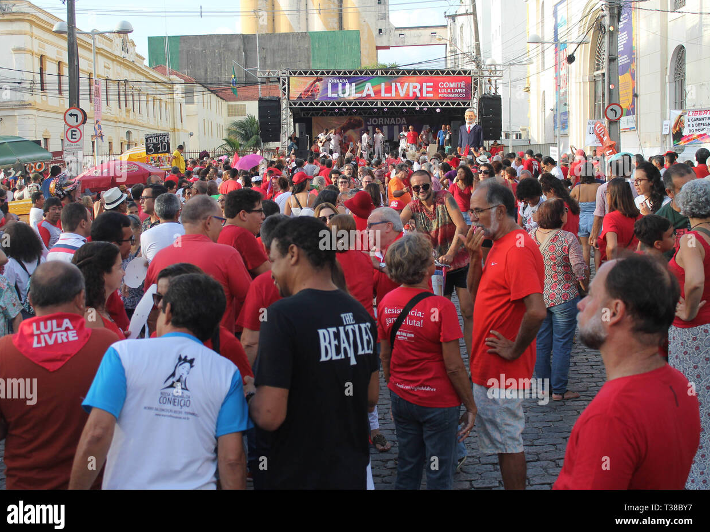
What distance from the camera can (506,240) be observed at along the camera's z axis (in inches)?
156

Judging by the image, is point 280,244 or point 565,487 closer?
point 565,487

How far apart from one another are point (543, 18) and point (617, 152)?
85.4 ft

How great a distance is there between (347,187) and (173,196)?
5.08m

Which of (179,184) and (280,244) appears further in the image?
(179,184)

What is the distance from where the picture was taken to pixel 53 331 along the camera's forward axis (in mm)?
2807

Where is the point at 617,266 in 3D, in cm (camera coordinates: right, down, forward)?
(85, 0, 218)

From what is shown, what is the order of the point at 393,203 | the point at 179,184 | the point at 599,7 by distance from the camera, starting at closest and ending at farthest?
the point at 393,203, the point at 179,184, the point at 599,7

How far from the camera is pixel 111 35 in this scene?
4329 centimetres

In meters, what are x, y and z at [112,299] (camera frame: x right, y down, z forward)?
(-1.49, 0.21, 4.12)

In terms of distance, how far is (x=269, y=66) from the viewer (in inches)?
2871

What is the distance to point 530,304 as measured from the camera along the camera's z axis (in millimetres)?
3777

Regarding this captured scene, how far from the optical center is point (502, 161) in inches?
565

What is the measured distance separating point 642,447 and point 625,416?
105mm

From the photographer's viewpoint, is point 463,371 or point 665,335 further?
point 463,371

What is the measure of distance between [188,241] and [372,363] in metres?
2.06

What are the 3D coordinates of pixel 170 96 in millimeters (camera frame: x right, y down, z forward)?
(-15887, -14582, 57723)

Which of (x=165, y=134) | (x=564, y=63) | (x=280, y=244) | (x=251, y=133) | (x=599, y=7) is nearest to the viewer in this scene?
(x=280, y=244)

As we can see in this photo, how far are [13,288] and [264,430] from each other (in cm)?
293

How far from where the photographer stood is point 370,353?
9.42 feet

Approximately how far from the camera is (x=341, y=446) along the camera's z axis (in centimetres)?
274

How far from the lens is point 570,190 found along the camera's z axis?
427 inches

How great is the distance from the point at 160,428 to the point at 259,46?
7463cm
